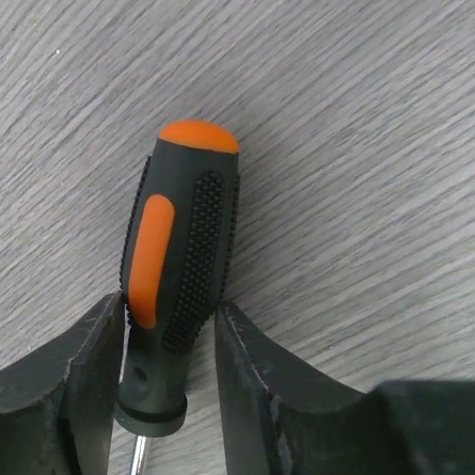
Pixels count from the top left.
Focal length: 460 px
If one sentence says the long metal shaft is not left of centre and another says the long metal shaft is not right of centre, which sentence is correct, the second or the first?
the second
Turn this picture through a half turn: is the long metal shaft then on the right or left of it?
right
